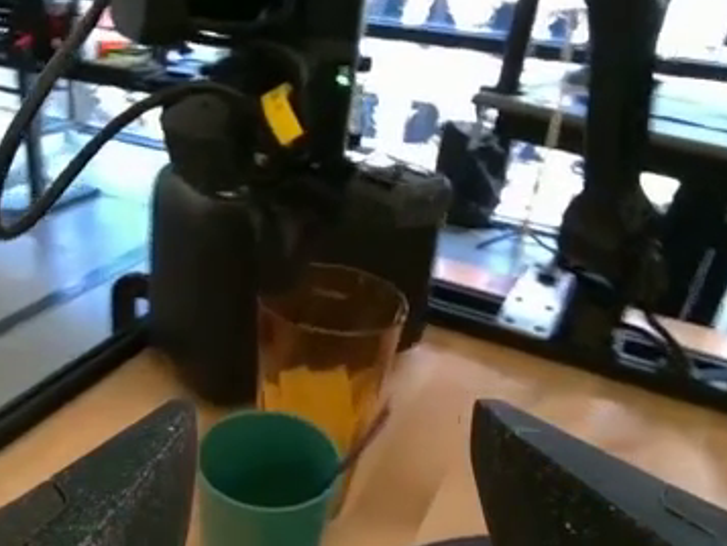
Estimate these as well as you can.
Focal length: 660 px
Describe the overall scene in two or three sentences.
A wooden work surface holds a small green cup and a taller, see-through amber cup, with the dark fingers of a gripper on either side. Behind them is black equipment with cables and a dark frame. The background is bright and blurry.

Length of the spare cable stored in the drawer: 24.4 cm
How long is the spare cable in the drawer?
The spare cable in the drawer is 24.4 cm long.

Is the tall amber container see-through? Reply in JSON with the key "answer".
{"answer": "yes"}

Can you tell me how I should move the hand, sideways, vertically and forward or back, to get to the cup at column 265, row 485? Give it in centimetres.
It's 1.4 centimeters to the left, 17.9 centimeters down and 23.9 centimeters forward.

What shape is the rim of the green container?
Round

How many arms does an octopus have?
An octopus has eight arms.

